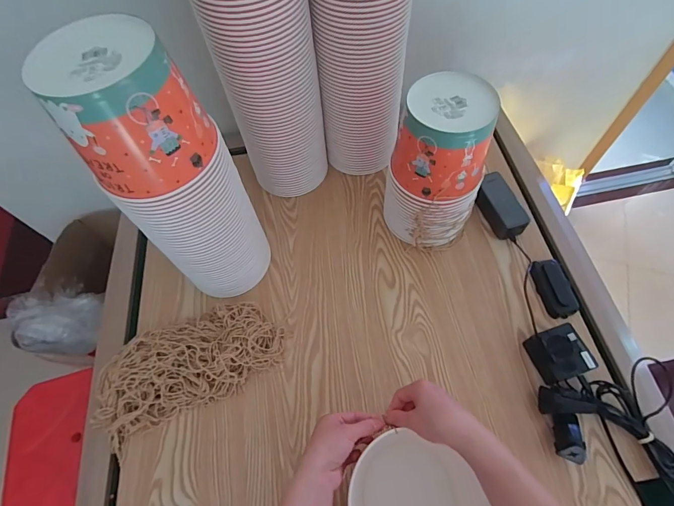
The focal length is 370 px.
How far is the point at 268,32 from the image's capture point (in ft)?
1.733

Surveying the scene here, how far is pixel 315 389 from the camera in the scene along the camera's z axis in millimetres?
618

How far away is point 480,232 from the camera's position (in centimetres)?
73.8

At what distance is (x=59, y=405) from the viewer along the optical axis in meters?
0.847

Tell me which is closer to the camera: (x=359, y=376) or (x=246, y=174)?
(x=359, y=376)

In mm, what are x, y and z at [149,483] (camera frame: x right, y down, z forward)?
(-290, 356, 570)

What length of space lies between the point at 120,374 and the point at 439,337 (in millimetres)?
531

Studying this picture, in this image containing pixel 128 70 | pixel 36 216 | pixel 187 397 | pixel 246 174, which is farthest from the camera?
pixel 36 216

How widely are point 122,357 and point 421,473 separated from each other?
0.509 metres

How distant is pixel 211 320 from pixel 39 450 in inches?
21.57

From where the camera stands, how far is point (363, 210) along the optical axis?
78.3 centimetres

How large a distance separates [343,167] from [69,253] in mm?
847

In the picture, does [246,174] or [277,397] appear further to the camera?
[246,174]

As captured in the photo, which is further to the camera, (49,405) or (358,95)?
(49,405)

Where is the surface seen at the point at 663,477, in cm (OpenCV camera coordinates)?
(45.5, 31.3, 51.3)

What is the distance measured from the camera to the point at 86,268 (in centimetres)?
110.9

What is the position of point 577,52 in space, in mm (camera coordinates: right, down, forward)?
(685, -572, 1050)

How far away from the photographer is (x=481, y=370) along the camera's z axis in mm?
615

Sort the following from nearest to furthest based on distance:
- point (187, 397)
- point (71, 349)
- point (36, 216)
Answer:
point (187, 397) < point (71, 349) < point (36, 216)

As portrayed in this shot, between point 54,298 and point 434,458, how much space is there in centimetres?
103.6

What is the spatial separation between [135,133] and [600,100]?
1301mm

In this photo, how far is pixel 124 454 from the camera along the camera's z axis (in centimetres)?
58.5

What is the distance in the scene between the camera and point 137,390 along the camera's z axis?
1.921 feet
